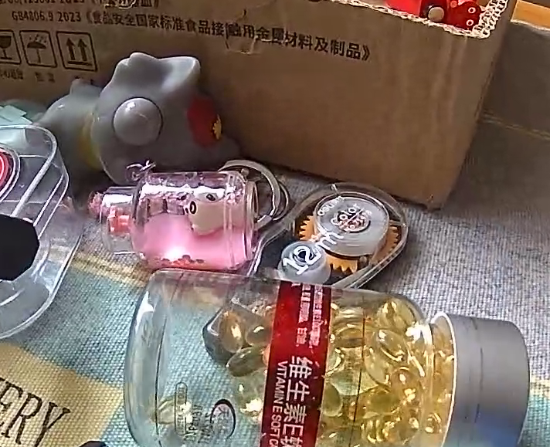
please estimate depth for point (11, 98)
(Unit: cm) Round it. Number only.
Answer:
27
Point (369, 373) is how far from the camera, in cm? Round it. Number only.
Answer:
11
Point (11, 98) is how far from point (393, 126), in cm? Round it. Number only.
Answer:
19
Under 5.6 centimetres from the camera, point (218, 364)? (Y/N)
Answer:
N
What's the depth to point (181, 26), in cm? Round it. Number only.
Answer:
21
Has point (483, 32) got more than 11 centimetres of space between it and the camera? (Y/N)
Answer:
Y
